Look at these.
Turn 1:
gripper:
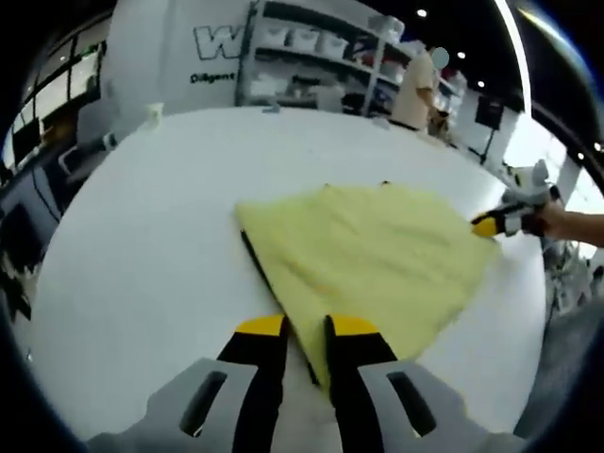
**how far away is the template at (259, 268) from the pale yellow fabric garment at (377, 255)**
0.114 metres

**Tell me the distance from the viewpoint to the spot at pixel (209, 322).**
0.122 metres

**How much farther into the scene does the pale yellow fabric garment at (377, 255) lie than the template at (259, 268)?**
0.027 metres

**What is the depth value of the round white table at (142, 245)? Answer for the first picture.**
0.153 metres

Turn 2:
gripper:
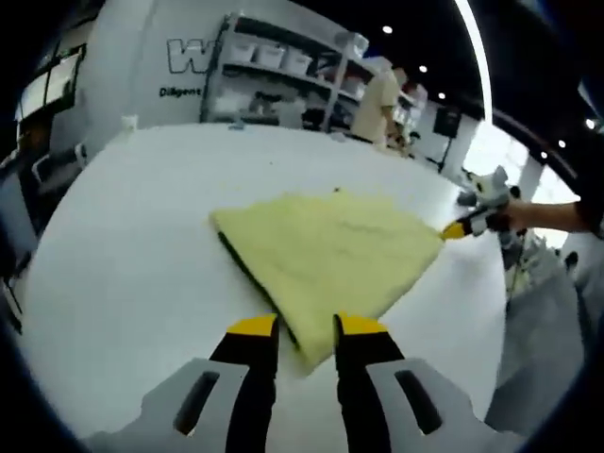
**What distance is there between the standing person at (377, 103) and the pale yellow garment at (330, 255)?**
1.600 metres

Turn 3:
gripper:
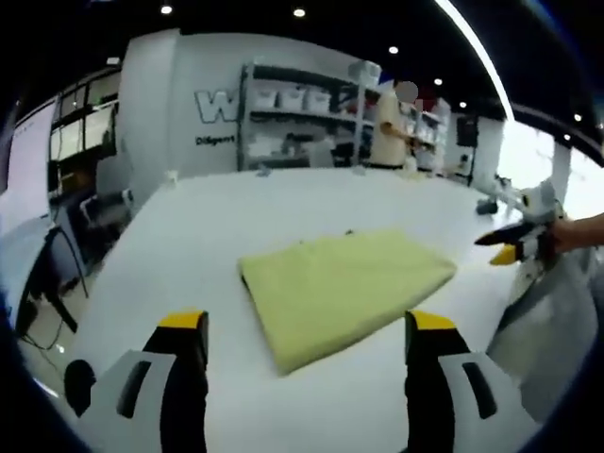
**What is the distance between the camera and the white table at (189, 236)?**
0.402 metres

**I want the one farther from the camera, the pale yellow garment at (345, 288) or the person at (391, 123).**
The person

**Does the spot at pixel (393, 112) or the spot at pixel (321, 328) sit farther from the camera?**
The spot at pixel (393, 112)

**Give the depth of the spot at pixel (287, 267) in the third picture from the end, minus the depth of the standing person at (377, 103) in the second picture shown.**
-1.178 metres

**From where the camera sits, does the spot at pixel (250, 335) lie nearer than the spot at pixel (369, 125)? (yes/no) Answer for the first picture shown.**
Yes

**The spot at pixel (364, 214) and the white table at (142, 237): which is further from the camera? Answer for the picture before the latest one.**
The spot at pixel (364, 214)

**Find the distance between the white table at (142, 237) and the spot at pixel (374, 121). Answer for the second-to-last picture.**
1.687 metres

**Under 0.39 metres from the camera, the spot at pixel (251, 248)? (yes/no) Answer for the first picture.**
Yes

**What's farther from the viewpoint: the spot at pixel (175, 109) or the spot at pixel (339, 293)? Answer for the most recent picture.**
The spot at pixel (175, 109)

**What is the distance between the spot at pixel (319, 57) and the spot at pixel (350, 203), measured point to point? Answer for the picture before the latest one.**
3.214 metres

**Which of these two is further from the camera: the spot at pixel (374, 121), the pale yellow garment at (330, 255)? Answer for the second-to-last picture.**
The spot at pixel (374, 121)

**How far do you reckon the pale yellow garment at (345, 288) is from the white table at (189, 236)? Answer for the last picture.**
0.349 metres

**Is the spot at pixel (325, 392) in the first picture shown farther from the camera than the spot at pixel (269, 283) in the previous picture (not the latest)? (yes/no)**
No

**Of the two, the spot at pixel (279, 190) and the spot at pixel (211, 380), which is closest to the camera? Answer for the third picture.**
The spot at pixel (211, 380)

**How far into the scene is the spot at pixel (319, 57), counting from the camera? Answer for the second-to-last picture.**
2.304 metres

